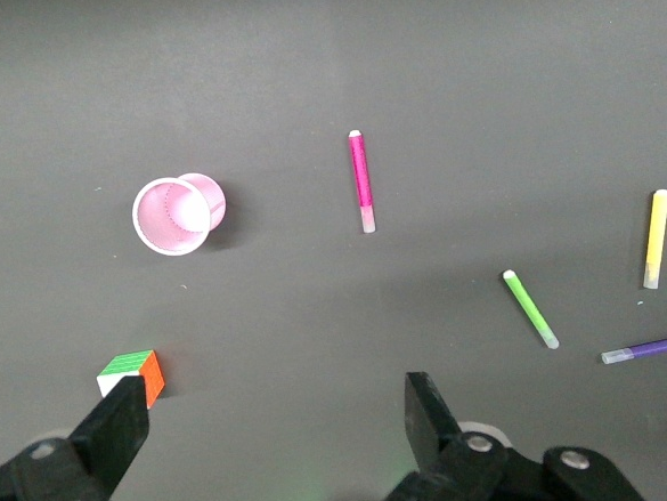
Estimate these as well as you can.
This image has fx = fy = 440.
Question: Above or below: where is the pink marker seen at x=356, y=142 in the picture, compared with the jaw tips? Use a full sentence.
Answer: In the picture, the pink marker seen at x=356, y=142 is above the jaw tips.

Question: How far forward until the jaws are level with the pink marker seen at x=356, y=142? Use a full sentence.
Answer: Looking down the gripper's axis, the fingertips are behind the pink marker seen at x=356, y=142 by 16.1 in.

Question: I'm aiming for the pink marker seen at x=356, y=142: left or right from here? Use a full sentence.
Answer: Horizontally, the pink marker seen at x=356, y=142 is offset from the gripper to the right.

